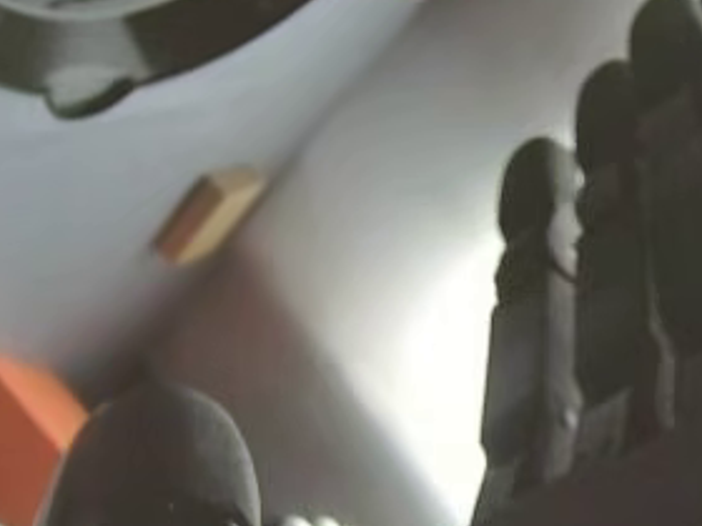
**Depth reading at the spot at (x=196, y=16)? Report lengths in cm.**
Estimated at 27.3 cm.

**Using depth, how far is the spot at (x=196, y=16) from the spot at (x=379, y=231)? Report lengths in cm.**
I'd say 21.8 cm.

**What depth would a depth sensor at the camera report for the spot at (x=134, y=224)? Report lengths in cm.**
That's 40.9 cm.

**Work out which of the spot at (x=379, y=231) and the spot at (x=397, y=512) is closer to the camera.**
The spot at (x=379, y=231) is the nearer one.

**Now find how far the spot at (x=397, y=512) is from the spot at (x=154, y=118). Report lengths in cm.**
It comes to 32.5 cm.

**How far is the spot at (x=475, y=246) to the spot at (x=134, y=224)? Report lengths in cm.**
Somewhere around 16.4 cm.

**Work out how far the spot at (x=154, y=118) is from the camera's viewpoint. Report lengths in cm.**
Maybe 33.9 cm.

